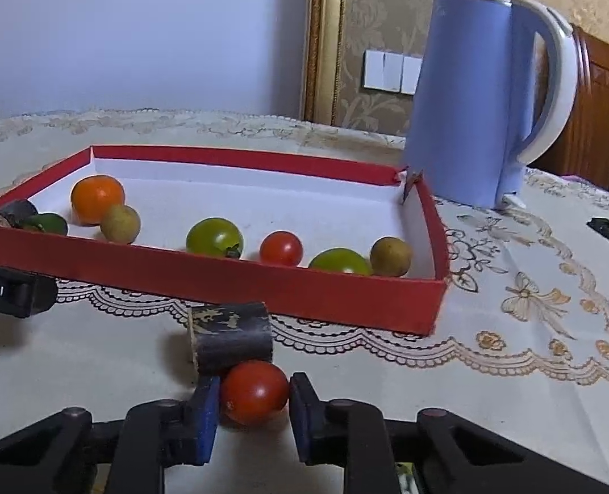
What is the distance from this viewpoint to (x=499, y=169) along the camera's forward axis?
0.410 meters

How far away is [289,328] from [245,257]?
0.242ft

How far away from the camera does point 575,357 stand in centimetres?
21.8

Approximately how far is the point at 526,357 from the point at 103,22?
1.106 meters

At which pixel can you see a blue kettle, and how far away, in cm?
(469,102), 39.2 cm

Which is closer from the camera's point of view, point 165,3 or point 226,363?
point 226,363

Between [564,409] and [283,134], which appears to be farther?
[283,134]

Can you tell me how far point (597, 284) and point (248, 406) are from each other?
1.071 ft

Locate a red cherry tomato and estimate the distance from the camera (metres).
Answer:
(256, 393), 0.129 metres

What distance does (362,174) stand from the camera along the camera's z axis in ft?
1.236

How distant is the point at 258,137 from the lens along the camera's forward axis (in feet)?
1.913

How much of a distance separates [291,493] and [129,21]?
108.3 centimetres

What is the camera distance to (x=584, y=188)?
61.8 cm

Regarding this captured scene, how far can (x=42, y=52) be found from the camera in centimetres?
88.6

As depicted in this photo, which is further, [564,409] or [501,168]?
[501,168]

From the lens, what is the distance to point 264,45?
37.06 inches

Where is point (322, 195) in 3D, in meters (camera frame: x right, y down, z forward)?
(0.017, -0.046, 0.380)

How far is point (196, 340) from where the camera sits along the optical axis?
0.163m

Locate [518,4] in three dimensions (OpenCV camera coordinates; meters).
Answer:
(0.219, -0.244, 0.334)

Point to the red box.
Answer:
(259,295)
